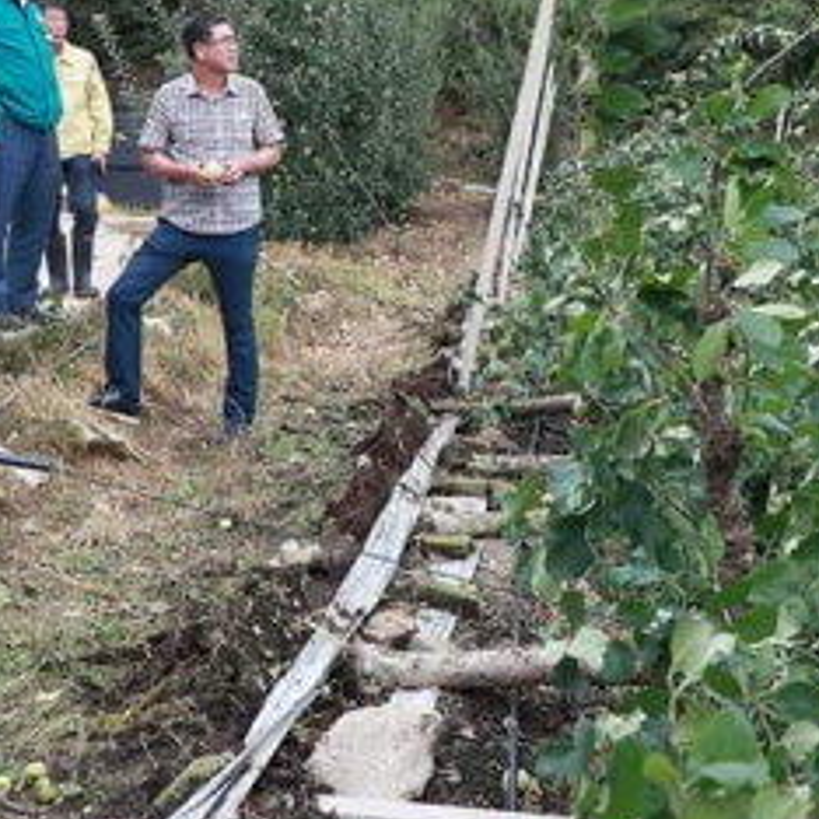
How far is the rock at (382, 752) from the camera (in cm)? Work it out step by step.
Edge pixels: (306, 760), (435, 760)
Actual span ≈ 22.8 cm
Span in pixels = 435 - 306 = 129 px
Focal length ≈ 1430 px
Distance = focal length * actual span / span in pixels = 1430 * 22.8 / 129 = 252.7 cm
